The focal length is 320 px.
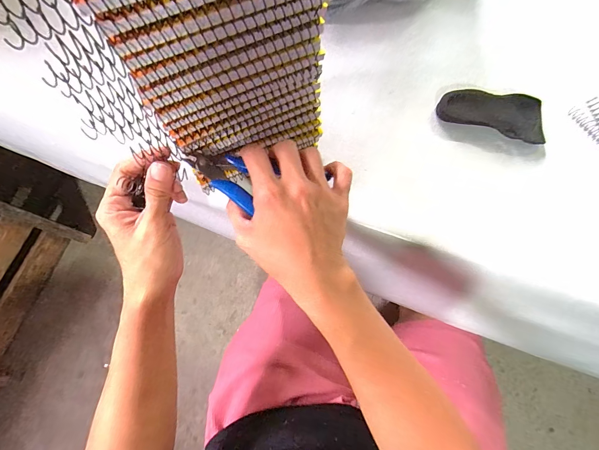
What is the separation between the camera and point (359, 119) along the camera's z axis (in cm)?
36.2

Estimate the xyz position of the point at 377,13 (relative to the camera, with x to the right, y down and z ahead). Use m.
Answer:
(0.101, -0.273, 0.406)

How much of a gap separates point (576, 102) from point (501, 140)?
0.107 meters

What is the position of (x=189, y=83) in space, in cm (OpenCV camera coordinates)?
(-7.1, -9.1, 20.3)

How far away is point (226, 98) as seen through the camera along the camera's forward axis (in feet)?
0.742

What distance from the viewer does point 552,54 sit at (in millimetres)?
389

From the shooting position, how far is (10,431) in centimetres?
97.1

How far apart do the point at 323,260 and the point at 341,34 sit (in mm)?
312

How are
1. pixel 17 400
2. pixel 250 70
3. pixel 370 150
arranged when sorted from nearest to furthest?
pixel 250 70, pixel 370 150, pixel 17 400

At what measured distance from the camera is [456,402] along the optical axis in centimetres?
39.5

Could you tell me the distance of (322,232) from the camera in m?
0.235

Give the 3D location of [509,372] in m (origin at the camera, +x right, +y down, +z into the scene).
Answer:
(0.686, 0.480, 1.027)

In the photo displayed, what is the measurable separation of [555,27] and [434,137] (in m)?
0.235

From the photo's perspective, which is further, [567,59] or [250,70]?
[567,59]

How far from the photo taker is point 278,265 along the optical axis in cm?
23.6

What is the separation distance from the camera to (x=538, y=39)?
0.396 meters

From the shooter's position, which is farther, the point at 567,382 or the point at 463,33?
the point at 567,382

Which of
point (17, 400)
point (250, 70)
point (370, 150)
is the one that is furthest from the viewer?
point (17, 400)

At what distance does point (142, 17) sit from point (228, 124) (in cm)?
10.4

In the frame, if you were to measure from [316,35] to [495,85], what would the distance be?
0.269 metres

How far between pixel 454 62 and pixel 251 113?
0.933 feet

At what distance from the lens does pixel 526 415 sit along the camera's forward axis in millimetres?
997

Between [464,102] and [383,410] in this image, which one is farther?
[464,102]
